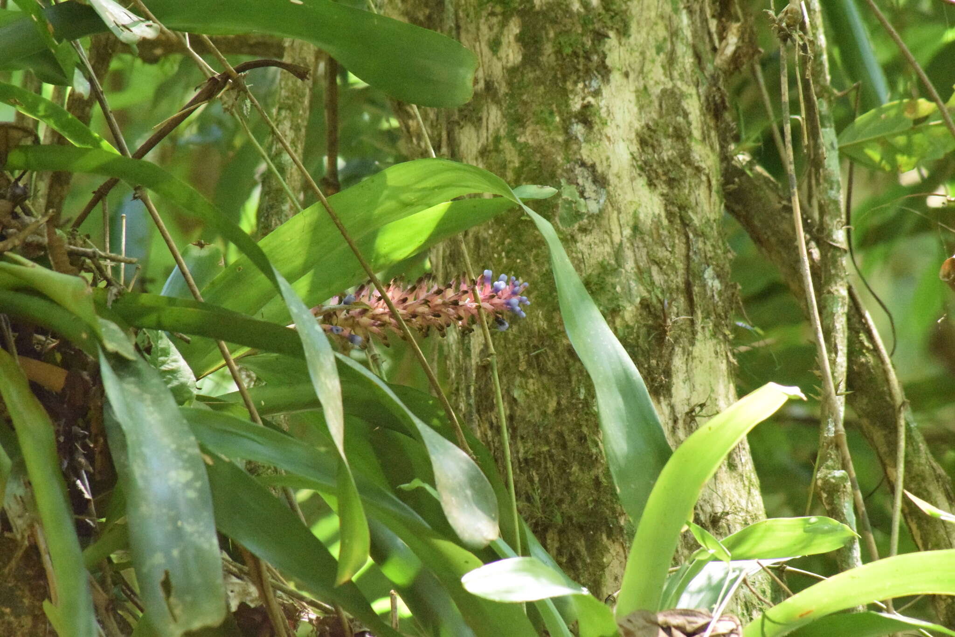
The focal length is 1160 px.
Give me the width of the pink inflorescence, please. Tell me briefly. Approximately 4.4 centimeters.
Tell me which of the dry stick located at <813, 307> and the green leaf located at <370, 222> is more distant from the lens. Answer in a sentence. The dry stick is further.
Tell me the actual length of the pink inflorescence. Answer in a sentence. I'd guess 16.5 centimeters.
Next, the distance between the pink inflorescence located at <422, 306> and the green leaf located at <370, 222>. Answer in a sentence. My estimate is 7.7 centimeters.
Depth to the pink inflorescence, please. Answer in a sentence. I'd estimate 91.1 centimeters.
